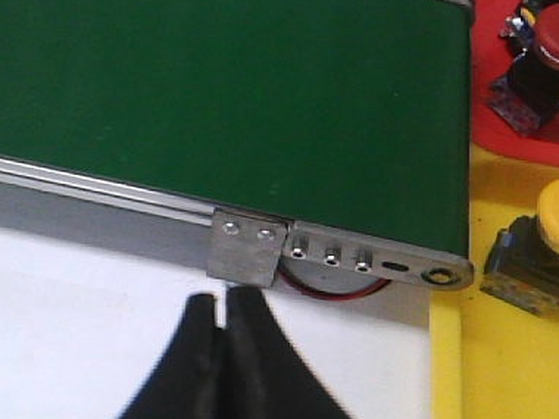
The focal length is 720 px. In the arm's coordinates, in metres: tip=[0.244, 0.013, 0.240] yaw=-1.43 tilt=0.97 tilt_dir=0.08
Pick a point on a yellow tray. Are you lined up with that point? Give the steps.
Yellow tray: pixel (546, 403)
Spot straight below the gripper: below the image
Gap right in the image ≈ 0.166 m
Gap up in the image ≈ 0.055 m
Image right, in the arm's axes = (cos(yaw), sin(yaw)) = (cos(-1.43), sin(-1.43)) = (0.140, -0.990)
Image up, in the arm's axes = (-sin(yaw), cos(yaw)) = (0.990, 0.140)
Move = gap right · image right + gap up · image up = 0.166 · (0.140, -0.990) + 0.055 · (0.990, 0.140) = (0.078, -0.157) m
Goal = tip + move = (0.244, 0.013) + (0.078, -0.157) = (0.322, -0.144) m
Distance to move = √(0.078² + (-0.157)²) = 0.175 m
Lined up (within 0.02 m)? 0.175 ≥ 0.02, so no
